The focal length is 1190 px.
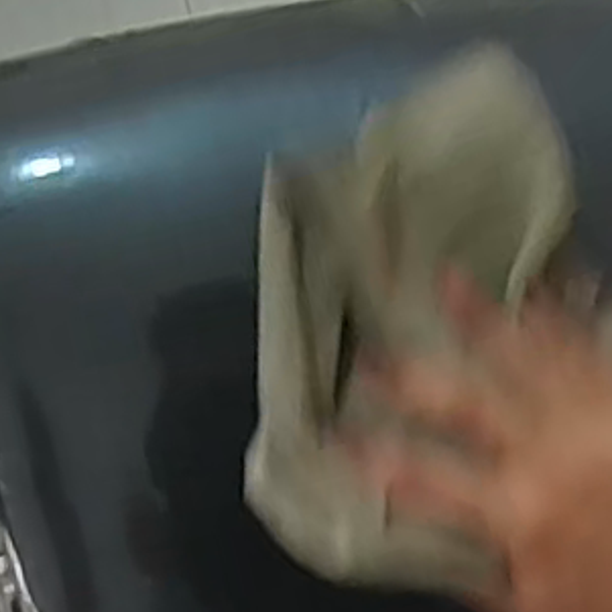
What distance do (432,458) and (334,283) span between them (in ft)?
0.222

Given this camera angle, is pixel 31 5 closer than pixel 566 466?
No

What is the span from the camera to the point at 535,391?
1.314 ft

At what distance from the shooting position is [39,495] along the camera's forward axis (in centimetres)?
44.9

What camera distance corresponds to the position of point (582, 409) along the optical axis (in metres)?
0.400

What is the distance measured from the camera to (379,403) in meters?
0.400

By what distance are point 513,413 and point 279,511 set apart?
0.085m

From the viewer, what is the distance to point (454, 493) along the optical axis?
383 mm

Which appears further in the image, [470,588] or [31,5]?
[31,5]

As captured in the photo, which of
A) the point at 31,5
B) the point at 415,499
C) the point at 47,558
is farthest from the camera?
the point at 31,5

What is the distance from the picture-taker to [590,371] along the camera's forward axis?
40.8cm

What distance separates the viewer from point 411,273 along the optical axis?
40.9 centimetres

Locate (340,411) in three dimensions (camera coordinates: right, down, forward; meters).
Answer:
(0.012, 0.037, 0.408)

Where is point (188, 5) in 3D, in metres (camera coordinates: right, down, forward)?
(-0.164, -0.415, 1.690)

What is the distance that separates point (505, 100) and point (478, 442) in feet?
0.380

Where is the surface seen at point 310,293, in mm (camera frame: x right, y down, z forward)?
(1, -4, 404)

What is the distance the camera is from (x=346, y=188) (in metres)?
0.402

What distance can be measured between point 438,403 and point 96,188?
19.8 centimetres

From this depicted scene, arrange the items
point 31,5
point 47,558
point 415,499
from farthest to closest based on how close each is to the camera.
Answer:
point 31,5, point 47,558, point 415,499

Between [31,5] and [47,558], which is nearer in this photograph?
[47,558]

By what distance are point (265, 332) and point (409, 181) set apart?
0.074 metres

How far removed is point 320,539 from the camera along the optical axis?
1.286 feet

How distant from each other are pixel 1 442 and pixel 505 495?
0.182 m
